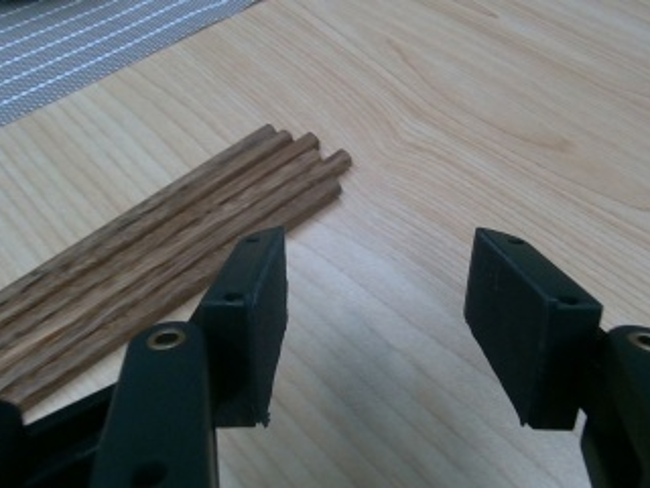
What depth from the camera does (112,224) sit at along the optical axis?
151mm

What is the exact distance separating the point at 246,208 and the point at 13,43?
0.15 meters

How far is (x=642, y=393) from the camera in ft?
0.19

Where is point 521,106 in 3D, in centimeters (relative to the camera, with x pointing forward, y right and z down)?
(18.8, 8.5, -5.9)

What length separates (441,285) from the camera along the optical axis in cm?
14.2

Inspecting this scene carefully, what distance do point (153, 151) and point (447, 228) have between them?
0.12m

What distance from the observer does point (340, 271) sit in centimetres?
14.5

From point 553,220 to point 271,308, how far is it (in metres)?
0.12

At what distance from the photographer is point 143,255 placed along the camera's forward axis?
145 millimetres

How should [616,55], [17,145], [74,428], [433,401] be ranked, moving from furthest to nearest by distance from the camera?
[616,55]
[17,145]
[433,401]
[74,428]

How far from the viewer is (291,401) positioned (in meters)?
0.12

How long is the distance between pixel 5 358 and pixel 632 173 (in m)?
0.22

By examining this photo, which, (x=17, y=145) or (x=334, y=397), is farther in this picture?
(x=17, y=145)

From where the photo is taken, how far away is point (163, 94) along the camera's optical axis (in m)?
0.19

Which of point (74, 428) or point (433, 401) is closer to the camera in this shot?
point (74, 428)

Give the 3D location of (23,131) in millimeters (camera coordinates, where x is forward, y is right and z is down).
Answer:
(179, -121, -45)

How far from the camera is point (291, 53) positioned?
0.21 m

